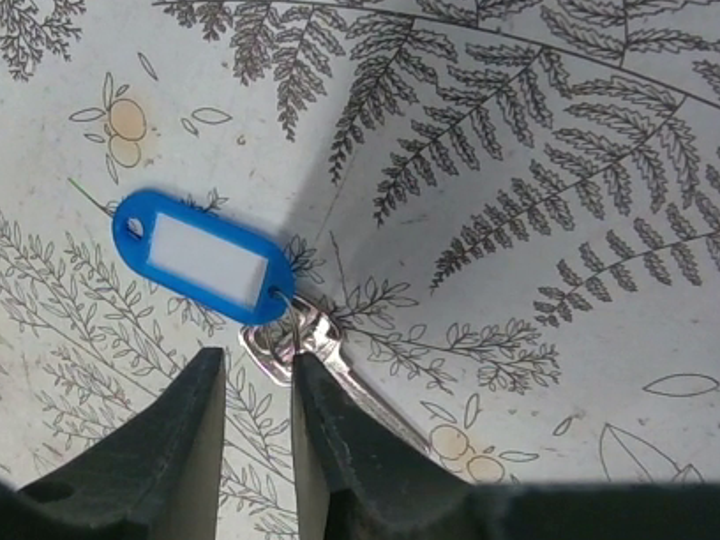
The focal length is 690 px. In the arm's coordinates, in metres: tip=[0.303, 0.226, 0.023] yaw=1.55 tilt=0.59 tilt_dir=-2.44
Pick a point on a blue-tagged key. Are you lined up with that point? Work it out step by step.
Blue-tagged key: pixel (202, 256)
Spot straight below the gripper: (288, 326)
Offset right in the picture: about -0.022 m
Offset up in the picture: about 0.015 m
Picture right, in the arm's axes = (cos(yaw), sin(yaw)) = (cos(1.55), sin(1.55)) = (0.021, 1.000)
Picture up, in the arm's axes = (-sin(yaw), cos(yaw)) = (-1.000, 0.021)
Move = offset right * picture right + offset up * picture up = -0.022 * (0.021, 1.000) + 0.015 * (-1.000, 0.021) = (-0.015, -0.022) m
Target = tip + move = (0.303, 0.226) + (-0.015, -0.022) = (0.288, 0.204) m
Distance to move = sqrt((-0.015)^2 + (-0.022)^2) = 0.027 m
Lined up (within 0.02 m)? 0.027 >= 0.02, so no
